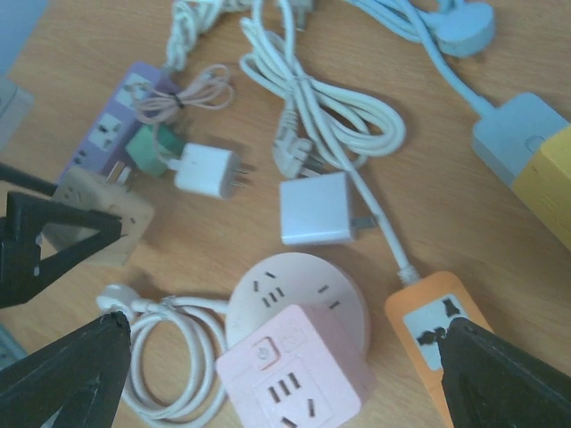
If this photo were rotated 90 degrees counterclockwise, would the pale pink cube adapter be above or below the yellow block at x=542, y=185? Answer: below
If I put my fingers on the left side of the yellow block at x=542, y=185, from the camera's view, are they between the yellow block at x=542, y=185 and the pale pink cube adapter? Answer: yes
